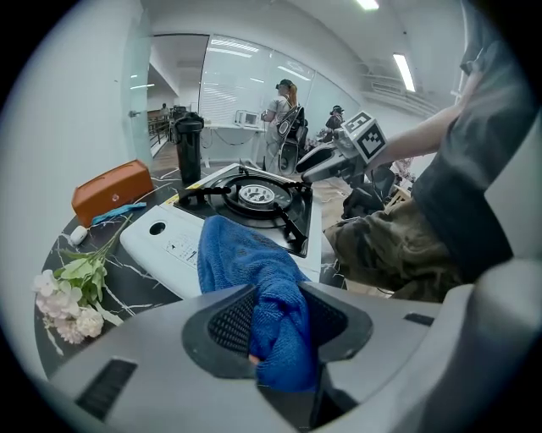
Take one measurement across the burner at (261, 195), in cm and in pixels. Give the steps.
True size ≈ 6.5 cm
Opposite edges: (239, 195), (274, 195)
Apparent size = 274 - 239 = 35 px
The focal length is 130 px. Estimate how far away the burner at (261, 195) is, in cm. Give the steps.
Distance = focal length · true size / apparent size = 130 · 6.5 / 35 = 24.1 cm
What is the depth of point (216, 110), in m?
1.725
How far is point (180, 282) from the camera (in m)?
0.097
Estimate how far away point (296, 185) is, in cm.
27.6
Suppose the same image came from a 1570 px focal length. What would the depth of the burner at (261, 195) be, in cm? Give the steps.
Distance = focal length · true size / apparent size = 1570 · 6.5 / 35 = 291.6 cm
